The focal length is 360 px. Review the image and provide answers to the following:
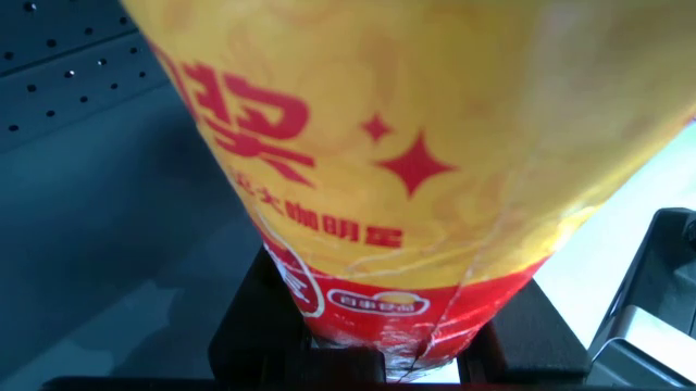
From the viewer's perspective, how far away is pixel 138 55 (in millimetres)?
297
